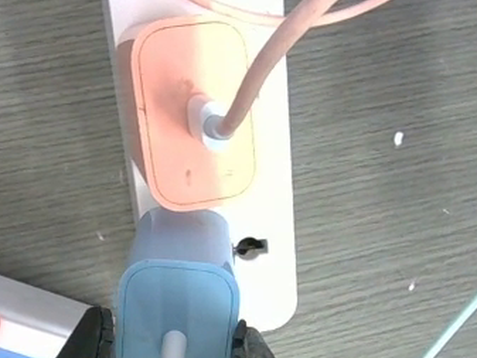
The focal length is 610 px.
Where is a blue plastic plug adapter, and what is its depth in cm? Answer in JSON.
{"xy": [176, 295], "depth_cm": 13.5}
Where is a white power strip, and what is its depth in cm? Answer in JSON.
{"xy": [139, 3], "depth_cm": 16.5}
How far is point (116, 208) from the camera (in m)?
0.21
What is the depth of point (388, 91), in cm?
21.8
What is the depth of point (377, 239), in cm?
24.0
